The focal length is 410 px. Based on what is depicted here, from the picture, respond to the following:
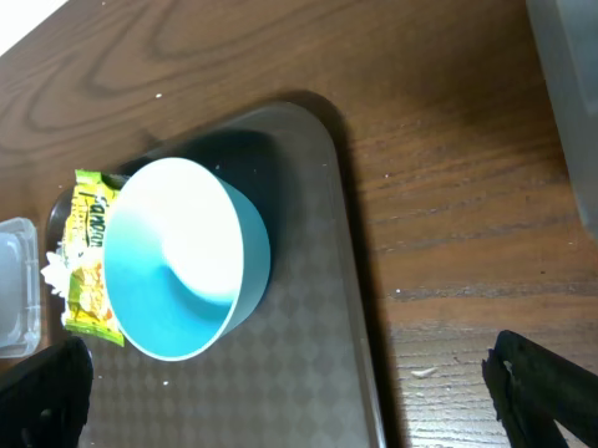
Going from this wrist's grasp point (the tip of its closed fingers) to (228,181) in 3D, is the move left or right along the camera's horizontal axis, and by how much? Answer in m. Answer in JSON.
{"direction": "left", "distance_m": 0.045}

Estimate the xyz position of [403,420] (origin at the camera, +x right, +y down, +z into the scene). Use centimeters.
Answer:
(5.4, 10.2, 21.2)

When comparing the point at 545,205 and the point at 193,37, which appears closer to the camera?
the point at 545,205

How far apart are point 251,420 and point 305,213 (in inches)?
5.39

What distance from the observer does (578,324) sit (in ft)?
0.59

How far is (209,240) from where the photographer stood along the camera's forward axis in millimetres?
279

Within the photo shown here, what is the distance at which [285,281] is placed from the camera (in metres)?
0.25

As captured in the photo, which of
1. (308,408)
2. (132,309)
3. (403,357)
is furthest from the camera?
(132,309)

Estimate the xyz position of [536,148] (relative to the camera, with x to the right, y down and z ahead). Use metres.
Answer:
(0.110, -0.035, 0.191)

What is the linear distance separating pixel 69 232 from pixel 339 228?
0.662ft

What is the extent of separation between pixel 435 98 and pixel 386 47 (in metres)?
0.04

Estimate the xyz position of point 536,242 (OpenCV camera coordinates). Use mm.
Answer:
(109, 8, 189)

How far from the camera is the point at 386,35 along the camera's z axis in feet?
0.76

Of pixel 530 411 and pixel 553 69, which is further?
pixel 553 69

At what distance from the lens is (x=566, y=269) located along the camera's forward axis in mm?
182

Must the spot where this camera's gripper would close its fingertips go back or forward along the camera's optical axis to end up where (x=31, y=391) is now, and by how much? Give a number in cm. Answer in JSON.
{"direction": "back", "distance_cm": 2.3}

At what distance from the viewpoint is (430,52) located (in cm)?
21.8

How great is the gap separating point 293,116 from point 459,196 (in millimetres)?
107

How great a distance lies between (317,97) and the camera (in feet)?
0.82

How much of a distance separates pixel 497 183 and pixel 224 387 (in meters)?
0.21

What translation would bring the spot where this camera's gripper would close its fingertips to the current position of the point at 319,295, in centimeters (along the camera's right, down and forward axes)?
(1.6, 0.8, 14.3)

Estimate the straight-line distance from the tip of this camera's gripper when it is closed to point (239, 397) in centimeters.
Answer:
18.8

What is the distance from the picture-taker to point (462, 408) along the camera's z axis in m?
0.20

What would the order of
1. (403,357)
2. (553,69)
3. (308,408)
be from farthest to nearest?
(308,408) → (403,357) → (553,69)

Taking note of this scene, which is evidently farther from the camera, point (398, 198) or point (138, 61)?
point (138, 61)

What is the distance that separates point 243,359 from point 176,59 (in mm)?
234

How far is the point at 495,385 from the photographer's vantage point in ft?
0.31
